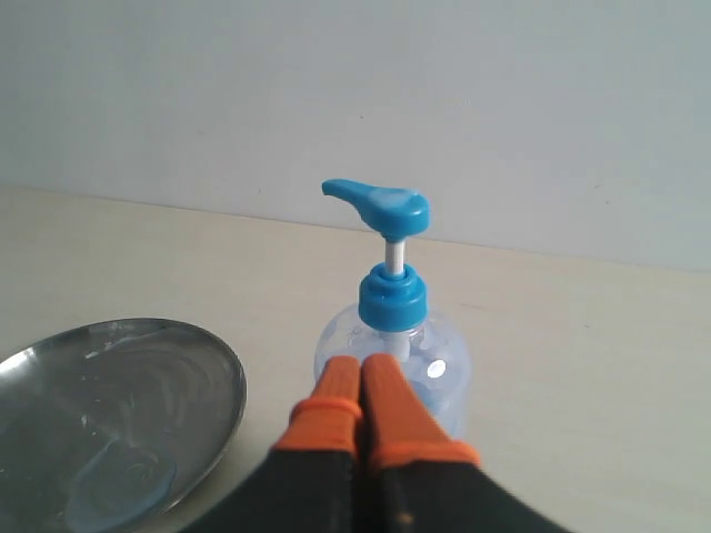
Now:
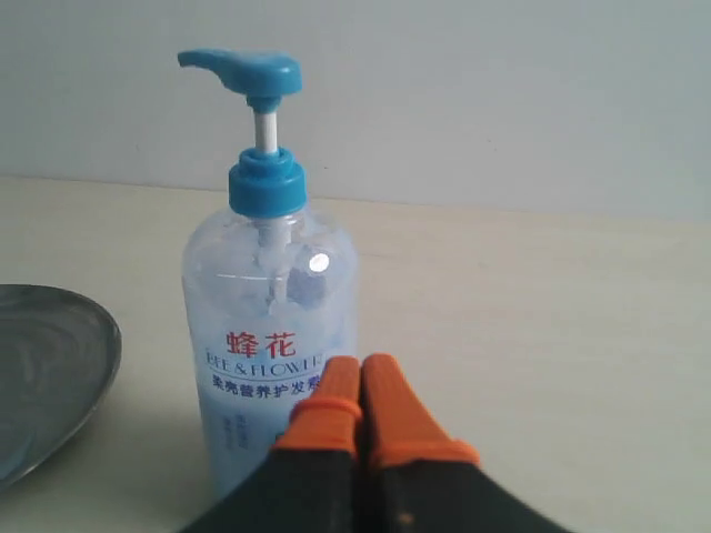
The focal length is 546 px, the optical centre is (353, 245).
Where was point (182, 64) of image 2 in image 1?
[325, 193]
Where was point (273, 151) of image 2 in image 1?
[400, 272]
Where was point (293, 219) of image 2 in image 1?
[415, 331]
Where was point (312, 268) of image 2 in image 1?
[430, 374]
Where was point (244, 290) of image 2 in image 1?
hidden
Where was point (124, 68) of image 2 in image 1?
[251, 115]
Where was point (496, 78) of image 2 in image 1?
[613, 130]
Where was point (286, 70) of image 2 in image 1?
[417, 212]
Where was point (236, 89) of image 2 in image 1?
[372, 225]
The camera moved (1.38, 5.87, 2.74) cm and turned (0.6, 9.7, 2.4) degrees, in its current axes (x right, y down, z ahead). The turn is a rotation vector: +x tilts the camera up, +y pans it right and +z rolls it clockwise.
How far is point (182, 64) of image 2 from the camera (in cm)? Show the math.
Match in image 1: (325, 193)
Lens distortion: small
Corrected for the turn = (325, 193) rotated by (-0.6, -9.7, -2.4) degrees = (229, 201)
Disparity in y = 201 - 64 = 137 px
Pixels from centre = 201 - 245 = -44 px
Depth = (focal length × move down - pixels from centre × move ahead) / disparity = (546 × 5.87 - (-44) × 2.74) / 137 = (3205.02 - (-120.56)) / 137 = 3325.58 / 137 = 24.3 cm
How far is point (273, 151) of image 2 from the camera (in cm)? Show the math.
Match in image 1: (400, 272)
Lens distortion: small
Corrected for the turn = (400, 272) rotated by (-0.6, -9.7, -2.4) degrees = (309, 278)
Disparity in y = 278 - 151 = 127 px
Pixels from centre = 278 - 245 = 33 px
Depth = (focal length × move down - pixels from centre × move ahead) / disparity = (546 × 5.87 - 33 × 2.74) / 127 = (3205.02 - 90.42) / 127 = 3114.6 / 127 = 24.5 cm
